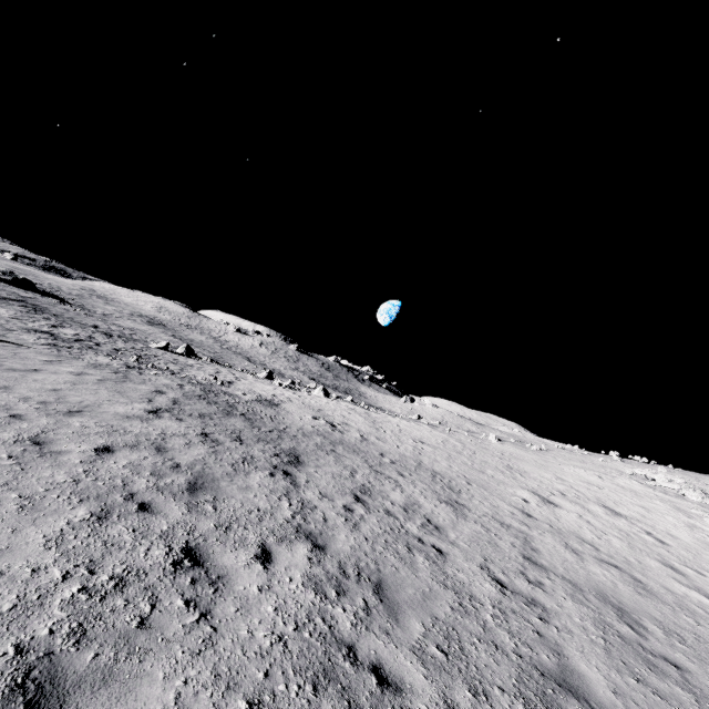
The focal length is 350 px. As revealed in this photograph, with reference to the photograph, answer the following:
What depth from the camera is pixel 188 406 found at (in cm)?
1317

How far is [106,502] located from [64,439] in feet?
8.33

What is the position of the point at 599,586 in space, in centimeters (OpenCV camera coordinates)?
(573, 542, 827)

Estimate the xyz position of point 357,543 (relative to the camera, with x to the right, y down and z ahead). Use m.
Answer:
(0.05, 3.60, 6.77)

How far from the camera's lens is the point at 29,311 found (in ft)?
97.9

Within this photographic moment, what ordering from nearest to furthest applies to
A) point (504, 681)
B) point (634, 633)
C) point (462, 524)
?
point (504, 681)
point (634, 633)
point (462, 524)

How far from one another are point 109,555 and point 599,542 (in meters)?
13.4

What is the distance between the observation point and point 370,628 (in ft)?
15.1

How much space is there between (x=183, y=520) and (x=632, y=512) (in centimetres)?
1797

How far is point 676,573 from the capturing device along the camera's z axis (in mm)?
10305

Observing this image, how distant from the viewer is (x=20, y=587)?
11.4 ft

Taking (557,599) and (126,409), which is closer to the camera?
(557,599)

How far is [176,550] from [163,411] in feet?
24.4

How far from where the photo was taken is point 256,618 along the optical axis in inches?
163

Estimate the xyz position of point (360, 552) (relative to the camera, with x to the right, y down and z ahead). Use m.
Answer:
(0.11, 3.61, 6.47)

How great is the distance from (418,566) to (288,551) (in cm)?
259

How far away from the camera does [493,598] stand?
6.38 m

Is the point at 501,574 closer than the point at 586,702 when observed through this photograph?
No

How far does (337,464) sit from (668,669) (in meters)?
8.38

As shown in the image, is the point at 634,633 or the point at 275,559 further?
the point at 634,633

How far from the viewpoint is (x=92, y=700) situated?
9.05 ft

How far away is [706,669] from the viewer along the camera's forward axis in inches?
244

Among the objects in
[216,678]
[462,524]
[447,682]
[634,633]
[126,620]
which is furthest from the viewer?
[462,524]
